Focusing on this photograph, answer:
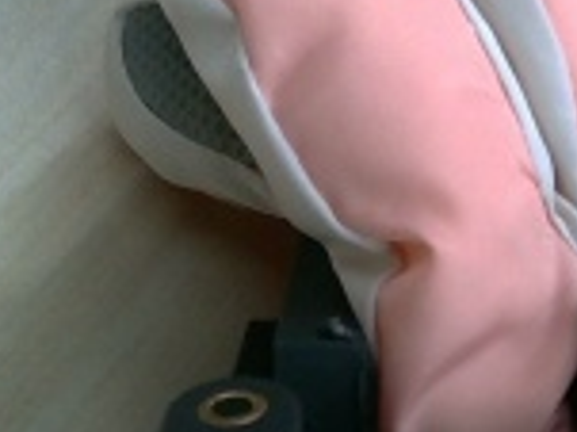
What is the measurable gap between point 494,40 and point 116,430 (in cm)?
6.7

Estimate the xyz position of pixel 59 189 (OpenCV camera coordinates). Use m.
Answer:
(-0.030, -0.004, 0.116)

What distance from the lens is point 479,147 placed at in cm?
7.5

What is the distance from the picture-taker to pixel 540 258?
78 mm

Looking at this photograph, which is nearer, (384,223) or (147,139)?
(384,223)

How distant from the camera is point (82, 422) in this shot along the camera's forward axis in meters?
0.11

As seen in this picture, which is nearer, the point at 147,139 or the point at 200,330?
the point at 147,139

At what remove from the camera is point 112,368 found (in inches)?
4.35

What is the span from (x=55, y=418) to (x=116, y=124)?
0.125 ft

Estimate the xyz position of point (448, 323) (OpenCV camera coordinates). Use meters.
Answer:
(0.015, 0.010, 0.075)

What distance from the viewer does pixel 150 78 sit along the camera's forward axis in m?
0.09

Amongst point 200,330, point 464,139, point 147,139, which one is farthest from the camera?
point 200,330

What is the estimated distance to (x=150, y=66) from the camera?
3.53 inches

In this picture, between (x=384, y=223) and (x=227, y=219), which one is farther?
(x=227, y=219)

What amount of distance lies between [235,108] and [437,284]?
2.4 cm

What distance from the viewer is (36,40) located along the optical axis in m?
0.12

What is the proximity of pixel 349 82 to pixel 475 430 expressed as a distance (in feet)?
0.12

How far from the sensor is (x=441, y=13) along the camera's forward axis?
75 millimetres

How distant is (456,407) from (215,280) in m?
0.05

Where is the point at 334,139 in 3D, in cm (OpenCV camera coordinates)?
(0.4, -0.7, 7.5)

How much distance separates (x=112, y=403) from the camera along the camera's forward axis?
0.11 m

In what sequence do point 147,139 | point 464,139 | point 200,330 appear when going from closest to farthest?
point 464,139
point 147,139
point 200,330
